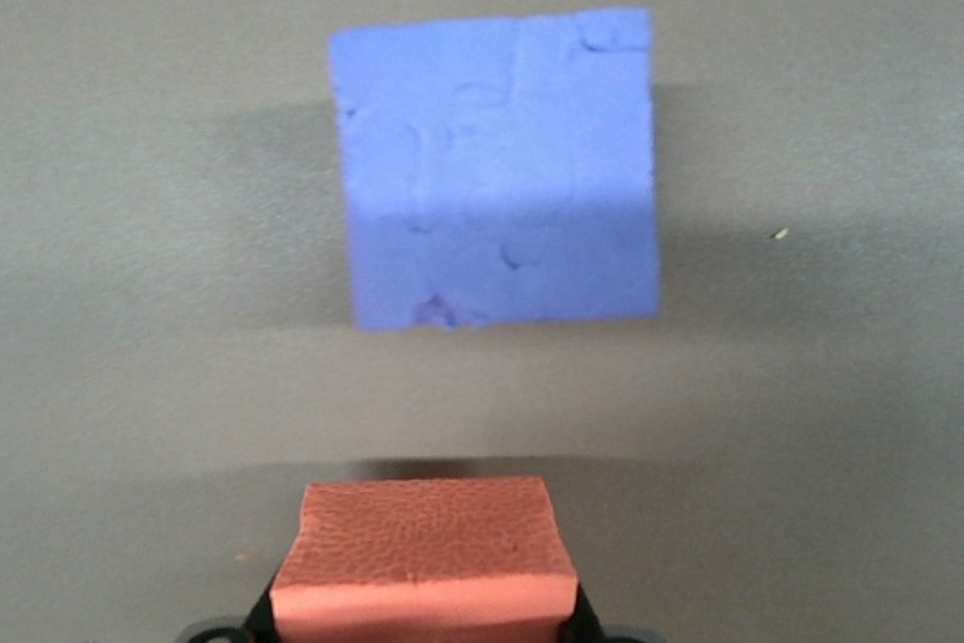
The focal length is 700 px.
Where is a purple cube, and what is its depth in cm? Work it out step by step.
Position in the image: (499, 182)
Opposite edges: (341, 180), (653, 160)
Apparent size = √((653 − 341)² + (180 − 160)²) = 313 px
Physical size ≈ 5.9 cm
Depth = focal length × physical size / apparent size = 700 × 5.9 / 313 = 13.2 cm
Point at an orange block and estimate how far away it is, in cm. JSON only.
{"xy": [426, 566], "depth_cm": 12.8}
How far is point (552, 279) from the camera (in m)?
0.13
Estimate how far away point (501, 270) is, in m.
0.13
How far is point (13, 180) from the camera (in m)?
0.19
